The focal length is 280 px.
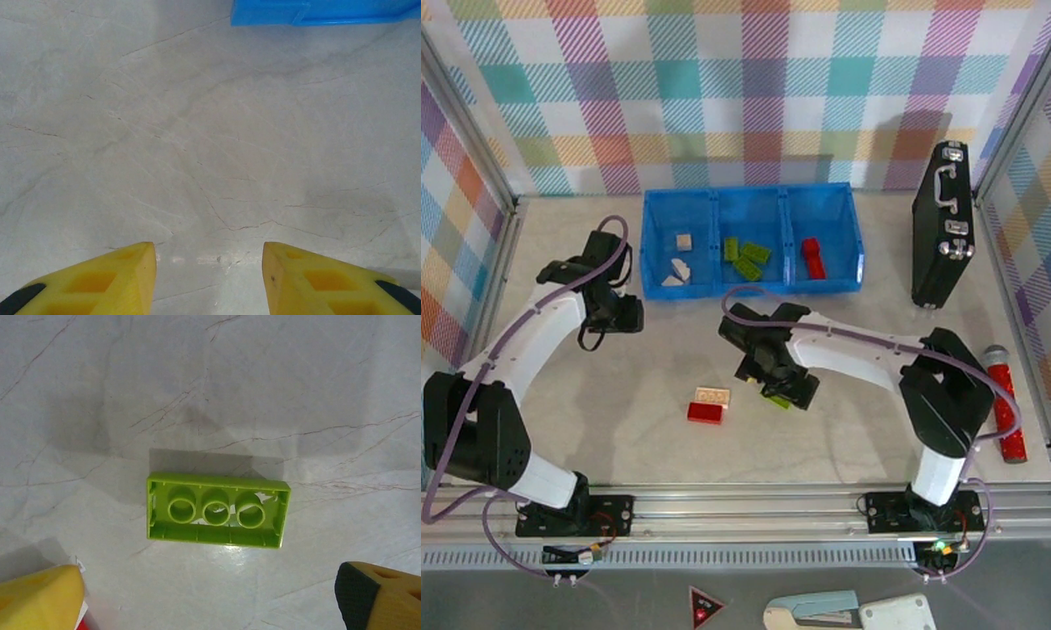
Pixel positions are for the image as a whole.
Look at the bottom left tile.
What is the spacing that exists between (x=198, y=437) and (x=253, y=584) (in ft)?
0.293

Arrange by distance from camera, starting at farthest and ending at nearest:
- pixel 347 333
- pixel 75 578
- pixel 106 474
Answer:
1. pixel 106 474
2. pixel 347 333
3. pixel 75 578

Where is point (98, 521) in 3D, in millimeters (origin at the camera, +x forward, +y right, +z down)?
(145, -59, 26)

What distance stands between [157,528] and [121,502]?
25 mm

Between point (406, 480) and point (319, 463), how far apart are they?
1.70 inches

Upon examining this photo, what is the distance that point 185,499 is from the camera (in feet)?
0.413

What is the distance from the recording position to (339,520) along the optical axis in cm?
14.2

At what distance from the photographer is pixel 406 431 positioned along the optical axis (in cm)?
12.7

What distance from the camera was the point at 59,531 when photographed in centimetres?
14.7

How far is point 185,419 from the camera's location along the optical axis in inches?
4.99

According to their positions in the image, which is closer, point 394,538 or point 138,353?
point 138,353

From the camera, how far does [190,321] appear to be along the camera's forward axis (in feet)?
0.372

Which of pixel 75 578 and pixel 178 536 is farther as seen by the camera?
pixel 178 536

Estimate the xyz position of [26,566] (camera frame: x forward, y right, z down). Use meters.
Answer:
(0.155, -0.106, 0.054)

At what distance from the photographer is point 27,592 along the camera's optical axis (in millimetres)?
69

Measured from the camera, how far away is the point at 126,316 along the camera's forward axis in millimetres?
113

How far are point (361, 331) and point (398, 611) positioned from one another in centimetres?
10.4
